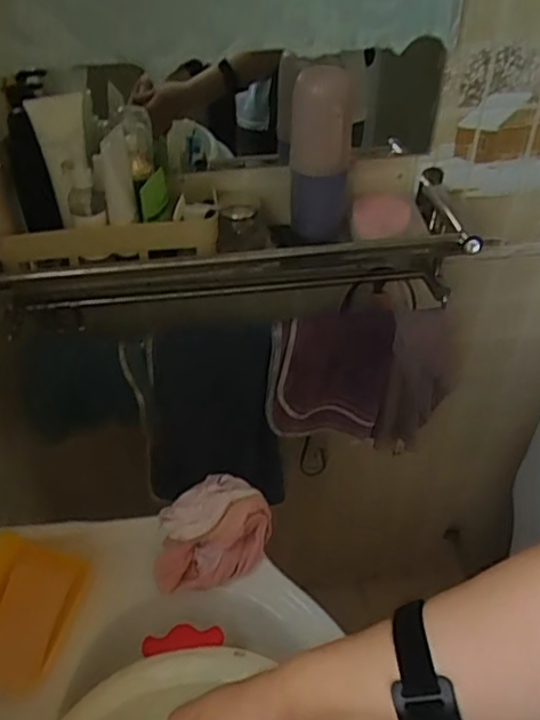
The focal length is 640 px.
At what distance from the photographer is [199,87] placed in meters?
1.191

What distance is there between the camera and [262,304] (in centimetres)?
86.2

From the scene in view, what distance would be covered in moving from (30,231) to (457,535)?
105.5 centimetres

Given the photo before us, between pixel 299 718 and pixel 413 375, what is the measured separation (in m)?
0.526

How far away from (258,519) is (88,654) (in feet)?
0.665

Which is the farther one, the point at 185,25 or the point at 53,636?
the point at 185,25

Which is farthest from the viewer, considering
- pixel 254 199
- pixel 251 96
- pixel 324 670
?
pixel 251 96

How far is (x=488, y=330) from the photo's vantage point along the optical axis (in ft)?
3.272

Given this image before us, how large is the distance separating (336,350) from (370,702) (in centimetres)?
48.0

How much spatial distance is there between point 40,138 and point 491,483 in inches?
40.61

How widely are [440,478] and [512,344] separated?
325mm

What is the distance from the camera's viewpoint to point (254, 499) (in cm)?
66.1

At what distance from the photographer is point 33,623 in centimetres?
60.7

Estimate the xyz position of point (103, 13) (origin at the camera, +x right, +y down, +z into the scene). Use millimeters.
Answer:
(-171, -357, 649)

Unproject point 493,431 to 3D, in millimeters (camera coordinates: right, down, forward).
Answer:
(400, 128, 1172)

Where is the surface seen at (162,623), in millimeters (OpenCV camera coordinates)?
(-105, 258, 635)

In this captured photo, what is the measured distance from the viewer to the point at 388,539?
1.318 m

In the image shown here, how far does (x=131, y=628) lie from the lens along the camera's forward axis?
627 millimetres

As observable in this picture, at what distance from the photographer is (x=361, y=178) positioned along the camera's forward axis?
0.789m

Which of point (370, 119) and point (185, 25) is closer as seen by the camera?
point (185, 25)

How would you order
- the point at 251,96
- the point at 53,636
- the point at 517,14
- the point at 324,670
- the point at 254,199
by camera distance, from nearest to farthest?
the point at 324,670, the point at 53,636, the point at 517,14, the point at 254,199, the point at 251,96

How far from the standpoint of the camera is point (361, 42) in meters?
0.700

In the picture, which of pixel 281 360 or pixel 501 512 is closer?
pixel 281 360
